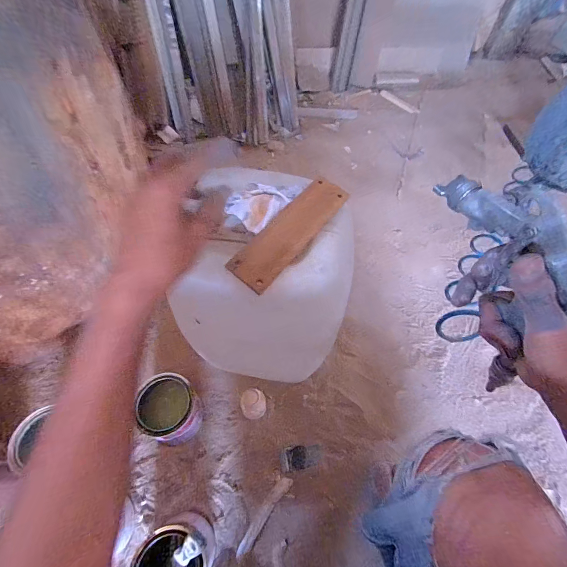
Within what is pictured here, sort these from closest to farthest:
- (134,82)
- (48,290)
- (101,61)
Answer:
(101,61), (48,290), (134,82)

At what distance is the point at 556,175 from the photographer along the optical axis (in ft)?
0.686

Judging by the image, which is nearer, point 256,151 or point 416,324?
point 416,324

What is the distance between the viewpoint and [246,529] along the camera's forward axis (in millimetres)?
569

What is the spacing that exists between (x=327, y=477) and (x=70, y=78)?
82.0 cm

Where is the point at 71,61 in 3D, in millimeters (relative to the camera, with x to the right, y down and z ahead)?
(-310, -324, 448)

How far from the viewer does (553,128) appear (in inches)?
7.82

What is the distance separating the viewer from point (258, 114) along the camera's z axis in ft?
3.272

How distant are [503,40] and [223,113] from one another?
3.647ft

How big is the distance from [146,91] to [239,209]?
0.814 meters

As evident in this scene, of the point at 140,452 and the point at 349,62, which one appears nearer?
the point at 140,452

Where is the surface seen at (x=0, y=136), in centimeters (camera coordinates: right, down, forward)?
(-36.4, -19.0, 39.4)

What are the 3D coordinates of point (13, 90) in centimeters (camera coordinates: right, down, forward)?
(-34.2, -24.4, 38.8)

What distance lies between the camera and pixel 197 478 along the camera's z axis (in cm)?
59.9

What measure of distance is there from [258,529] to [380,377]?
38.8 centimetres

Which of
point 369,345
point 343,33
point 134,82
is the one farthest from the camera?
point 343,33

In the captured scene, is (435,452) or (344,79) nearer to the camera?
(435,452)

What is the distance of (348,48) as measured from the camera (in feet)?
3.595

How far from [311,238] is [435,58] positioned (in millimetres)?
1220

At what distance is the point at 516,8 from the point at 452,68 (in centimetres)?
24.3

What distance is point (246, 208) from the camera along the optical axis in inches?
15.59

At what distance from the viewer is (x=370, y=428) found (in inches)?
25.79

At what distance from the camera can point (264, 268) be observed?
14.96 inches
